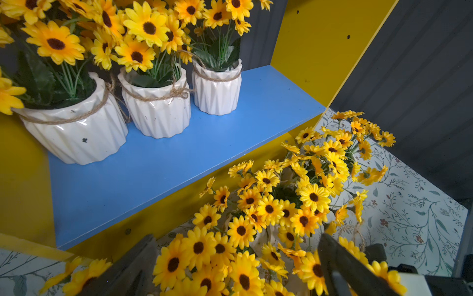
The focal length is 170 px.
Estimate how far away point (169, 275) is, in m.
0.15
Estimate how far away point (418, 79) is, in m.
0.48
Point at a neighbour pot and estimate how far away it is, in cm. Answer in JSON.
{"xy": [161, 117], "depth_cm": 23.4}
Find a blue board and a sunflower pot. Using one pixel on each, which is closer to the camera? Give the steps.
Blue board: pixel (106, 190), depth ≈ 20.4 cm
Sunflower pot: pixel (215, 98), depth ≈ 28.4 cm
Comparison: 20.4 < 28.4
Closer to the camera: blue board
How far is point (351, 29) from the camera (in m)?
0.30
